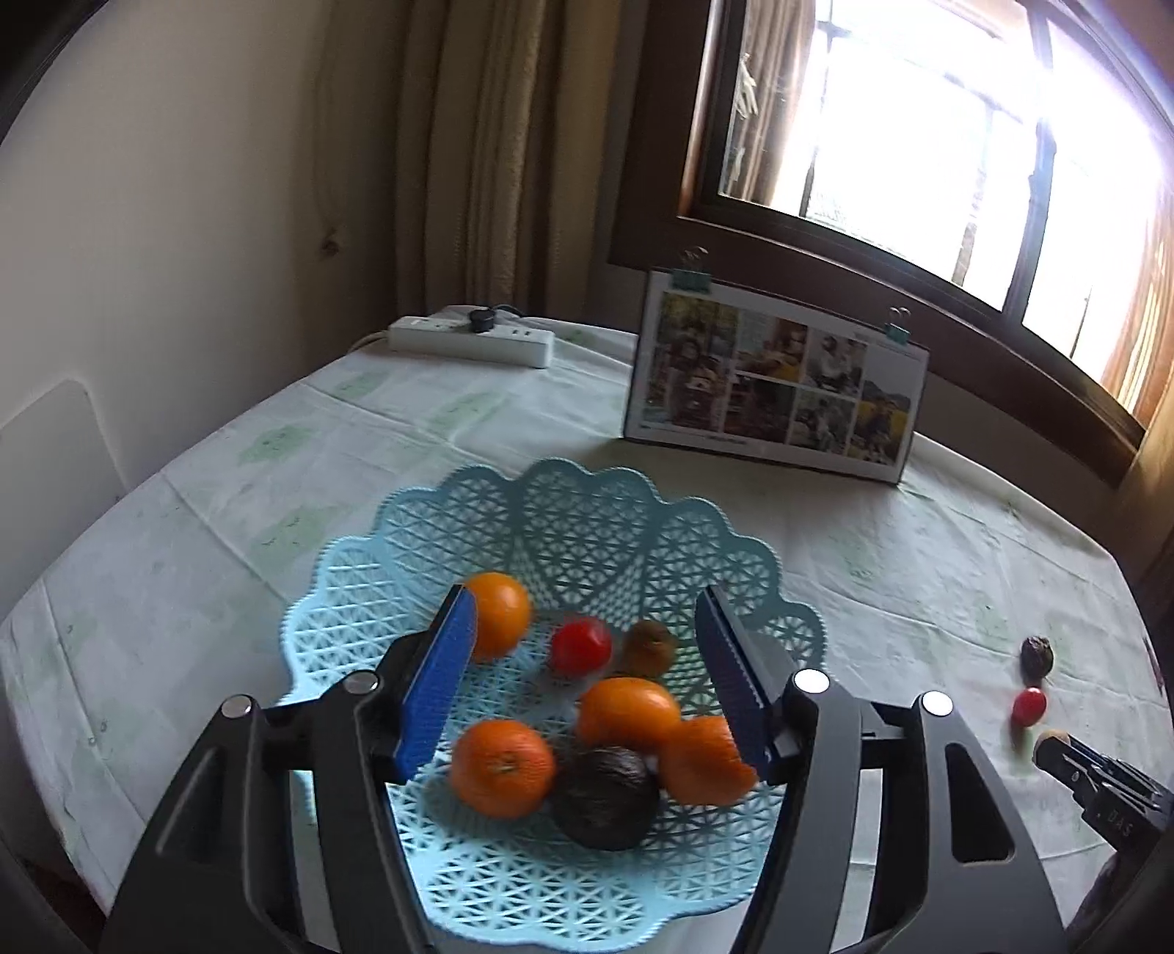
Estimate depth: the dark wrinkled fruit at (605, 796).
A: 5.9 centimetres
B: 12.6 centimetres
B
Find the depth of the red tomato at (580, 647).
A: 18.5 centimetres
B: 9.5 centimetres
A
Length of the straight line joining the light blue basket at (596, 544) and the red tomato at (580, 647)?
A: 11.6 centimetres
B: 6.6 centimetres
B
